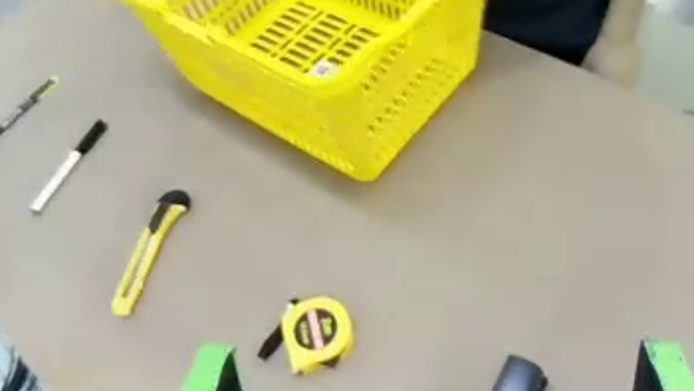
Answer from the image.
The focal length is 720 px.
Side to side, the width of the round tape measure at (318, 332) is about 6.3 centimetres.
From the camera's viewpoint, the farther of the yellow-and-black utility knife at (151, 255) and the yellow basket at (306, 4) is the yellow basket.
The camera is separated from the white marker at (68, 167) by 76.3 centimetres.
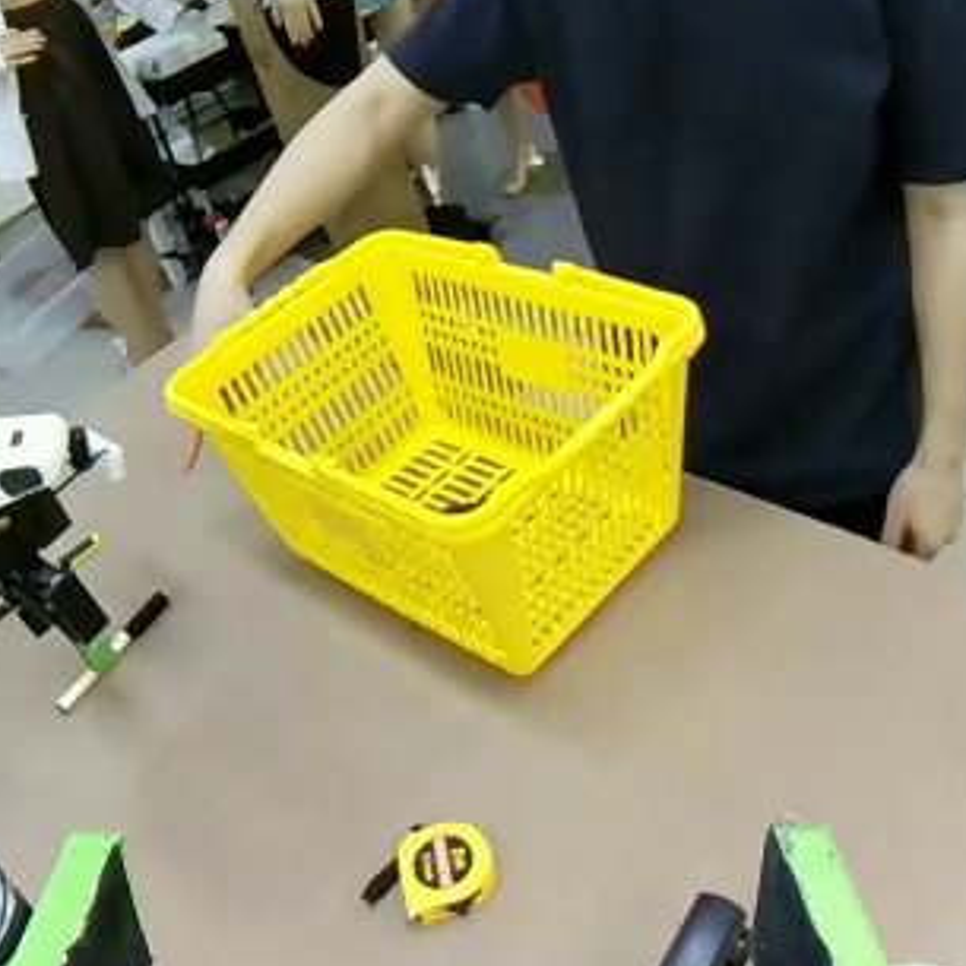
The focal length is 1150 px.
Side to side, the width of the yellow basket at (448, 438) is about 37.2 centimetres.
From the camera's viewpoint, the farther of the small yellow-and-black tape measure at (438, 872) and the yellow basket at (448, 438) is the yellow basket.
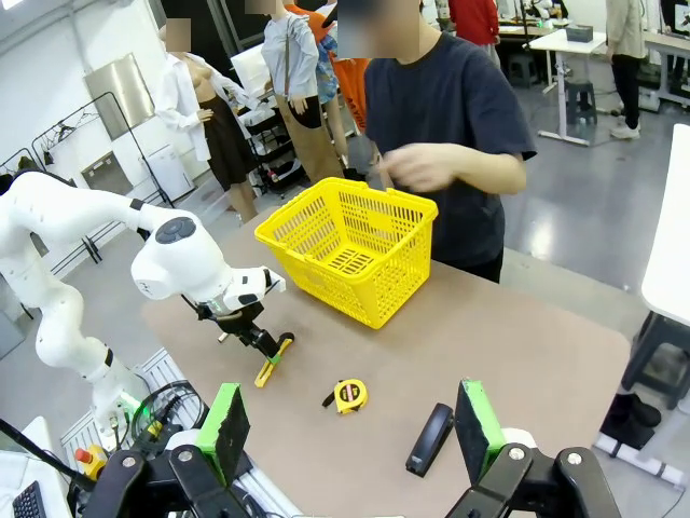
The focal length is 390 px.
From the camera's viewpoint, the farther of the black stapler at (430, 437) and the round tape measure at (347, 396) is the round tape measure.
